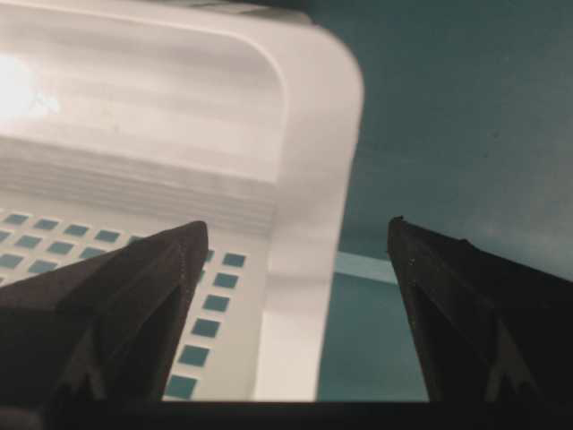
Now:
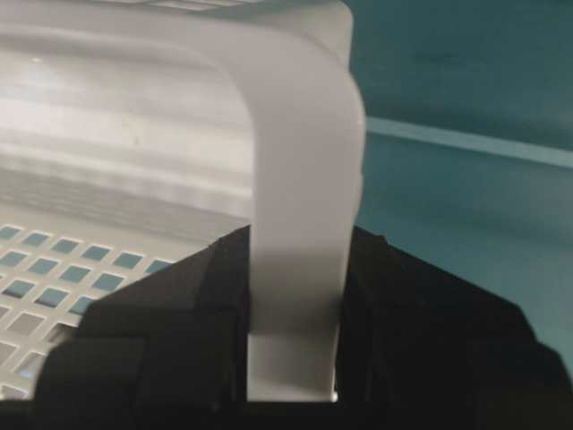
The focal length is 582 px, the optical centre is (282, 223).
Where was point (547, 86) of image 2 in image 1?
[499, 195]
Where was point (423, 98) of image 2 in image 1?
hidden
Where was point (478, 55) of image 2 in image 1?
[389, 145]
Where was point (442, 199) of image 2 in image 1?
[340, 351]
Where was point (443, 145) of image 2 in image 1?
[338, 277]
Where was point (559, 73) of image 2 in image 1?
[518, 175]
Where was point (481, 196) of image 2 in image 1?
[398, 348]
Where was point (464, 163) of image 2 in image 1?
[371, 302]
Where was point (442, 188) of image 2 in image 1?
[339, 336]
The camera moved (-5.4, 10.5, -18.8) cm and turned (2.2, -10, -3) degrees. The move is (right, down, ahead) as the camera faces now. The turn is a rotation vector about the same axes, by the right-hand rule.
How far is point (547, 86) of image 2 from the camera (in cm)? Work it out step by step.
In image 1: (499, 195)
Lens distortion: small
Without the rotation = (499, 195) rotated by (-2.2, 10, 3) degrees = (625, 231)
Disparity in y = 231 - 86 = 145 px
Pixels from centre = 231 - 223 = 8 px
Depth = (focal length × move down - pixels from centre × move ahead) / disparity = (582 × 10.5 - 8 × (-18.8)) / 145 = (6111 - (-150.4)) / 145 = 6261.4 / 145 = 43.2 cm
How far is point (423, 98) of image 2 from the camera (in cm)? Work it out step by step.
In image 1: hidden, so can't triangulate
Depth by eye ≈ 46.3 cm
